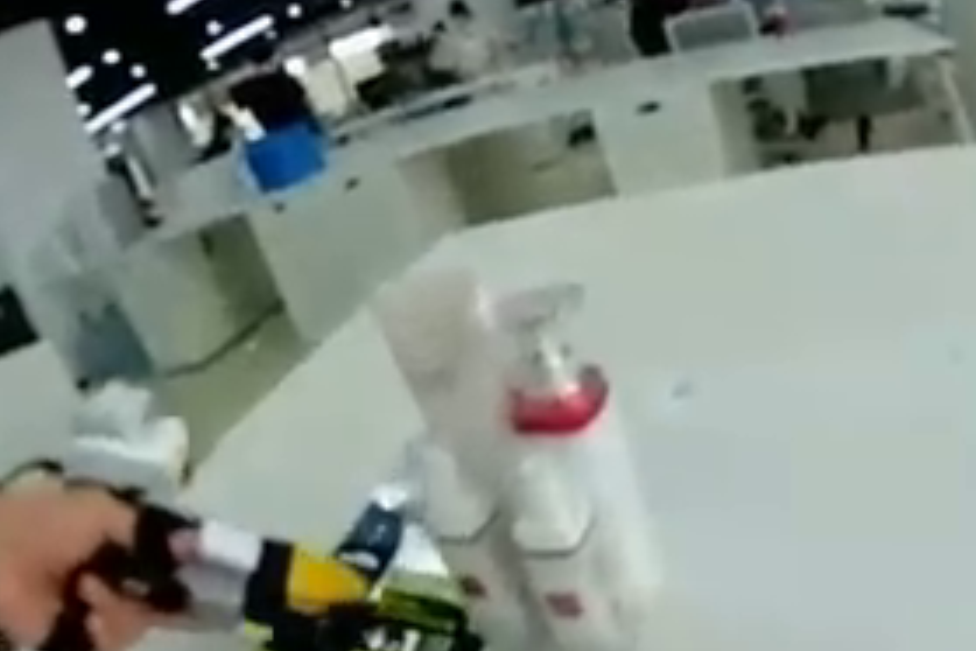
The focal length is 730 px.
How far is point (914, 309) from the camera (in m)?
0.498
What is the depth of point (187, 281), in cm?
351.8
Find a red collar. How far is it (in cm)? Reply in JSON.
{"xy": [561, 407], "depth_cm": 29.1}
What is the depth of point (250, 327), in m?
3.846
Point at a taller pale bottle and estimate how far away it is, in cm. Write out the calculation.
Location: (446, 365)
Edge pixels: (416, 276), (509, 468)
Span in the image = √((509 − 416)² + (468 − 276)²) = 213 px
True span ≈ 9.0 cm
Depth = focal length × true span ÷ span in the image = 730 × 9.0 ÷ 213 = 30.8 cm
